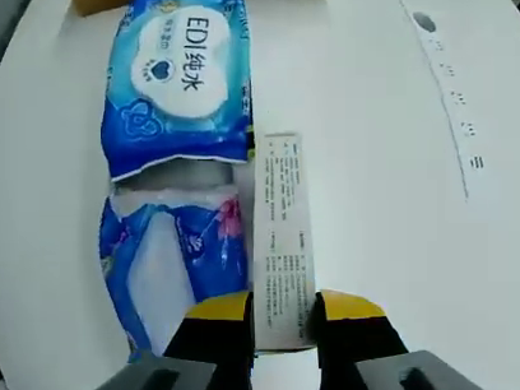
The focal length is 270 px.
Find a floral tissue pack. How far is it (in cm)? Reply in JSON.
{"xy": [176, 261], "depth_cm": 13.5}
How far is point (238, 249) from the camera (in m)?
0.159
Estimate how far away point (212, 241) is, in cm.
14.9
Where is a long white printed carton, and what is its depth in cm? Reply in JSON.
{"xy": [284, 237], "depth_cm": 12.6}
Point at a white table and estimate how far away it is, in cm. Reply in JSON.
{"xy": [388, 129], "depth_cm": 24.3}
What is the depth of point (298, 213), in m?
0.134
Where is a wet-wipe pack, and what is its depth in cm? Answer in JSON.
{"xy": [180, 79], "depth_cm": 17.0}
